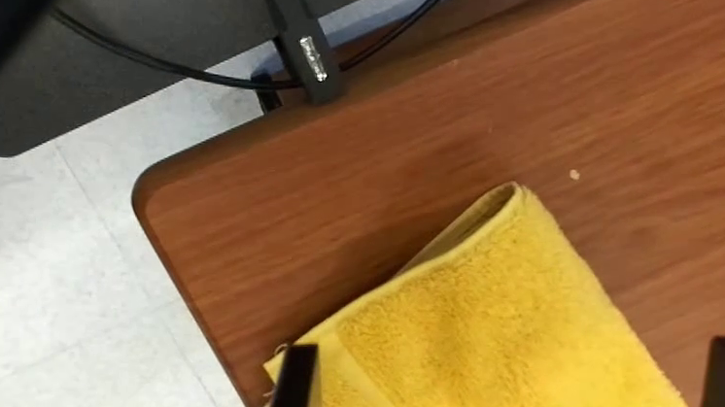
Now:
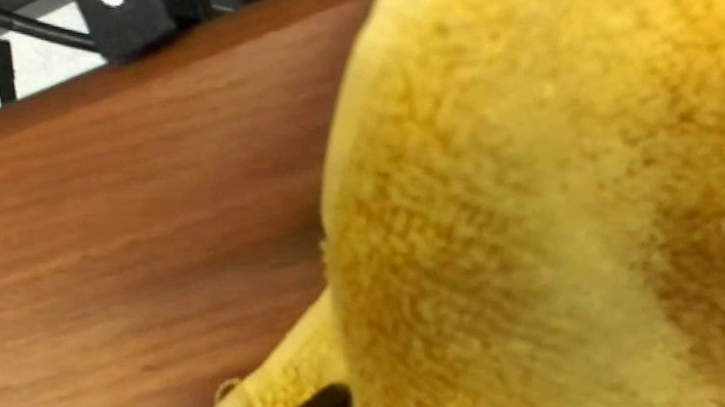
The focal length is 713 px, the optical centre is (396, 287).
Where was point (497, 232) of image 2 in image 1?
[501, 167]
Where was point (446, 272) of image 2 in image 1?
[483, 185]
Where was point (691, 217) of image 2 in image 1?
[568, 152]
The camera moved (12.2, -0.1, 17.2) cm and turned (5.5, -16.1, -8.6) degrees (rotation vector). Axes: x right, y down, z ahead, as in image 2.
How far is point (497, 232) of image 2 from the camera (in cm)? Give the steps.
Same point in image 1: (501, 167)
Lens distortion: small
Without the rotation = (501, 167) rotated by (-5.5, 16.1, 8.6) degrees = (731, 263)
Disparity in x = 731 - 497 = 234 px
Pixels from centre = 731 - 396 = 335 px
Depth = (focal length × move right - pixels from centre × move ahead) / disparity = (713 × 12.2 - 335 × 17.2) / 234 = (8698.6 - 5762) / 234 = 2936.6 / 234 = 12.5 cm
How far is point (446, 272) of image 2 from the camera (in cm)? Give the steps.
Same point in image 1: (483, 185)
Lens distortion: small
Without the rotation = (483, 185) rotated by (-5.5, 16.1, 8.6) degrees = (708, 280)
Disparity in x = 708 - 446 = 262 px
Pixels from centre = 708 - 396 = 312 px
Depth = (focal length × move right - pixels from centre × move ahead) / disparity = (713 × 12.2 - 312 × 17.2) / 262 = (8698.6 - 5366.4) / 262 = 3332.2 / 262 = 12.7 cm
